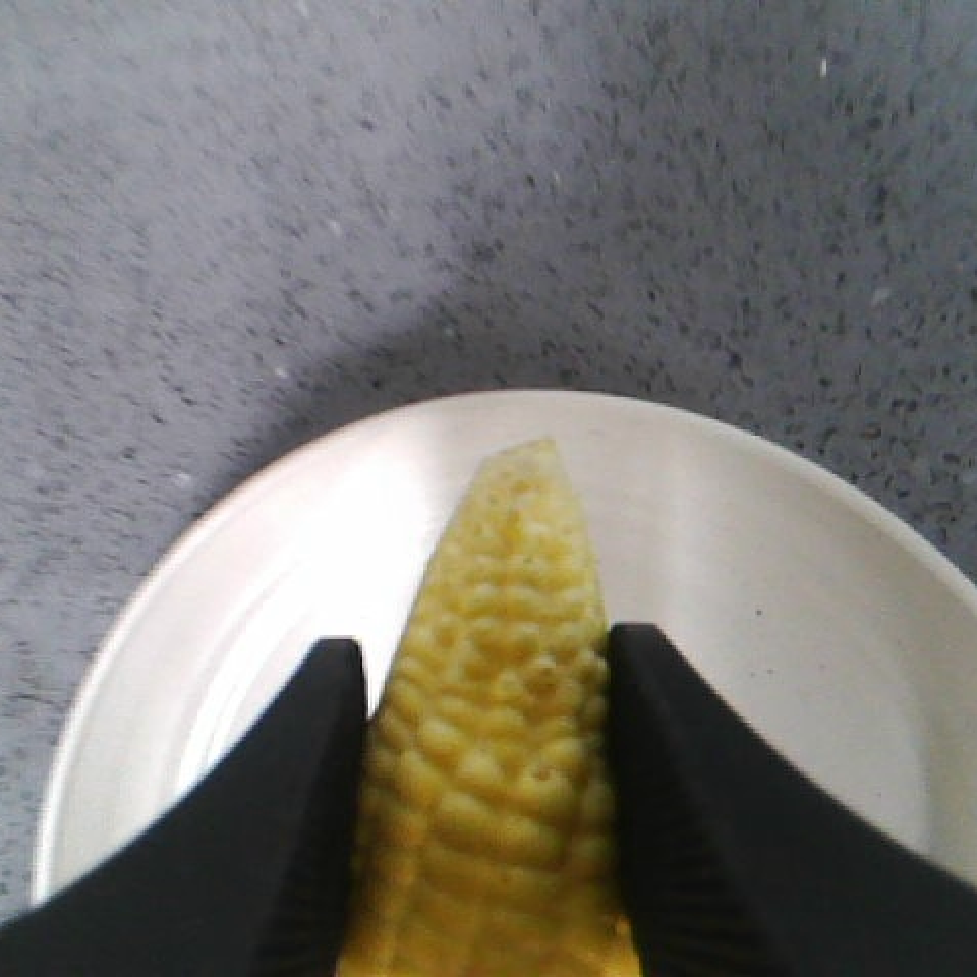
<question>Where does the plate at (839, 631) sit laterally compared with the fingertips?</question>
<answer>2.4 in right</answer>
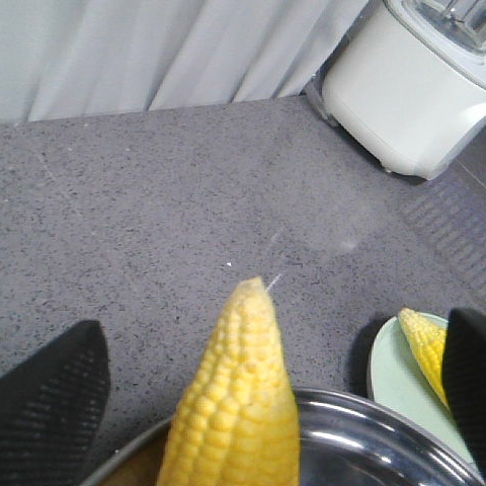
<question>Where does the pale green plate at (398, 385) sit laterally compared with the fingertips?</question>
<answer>4.1 in right</answer>
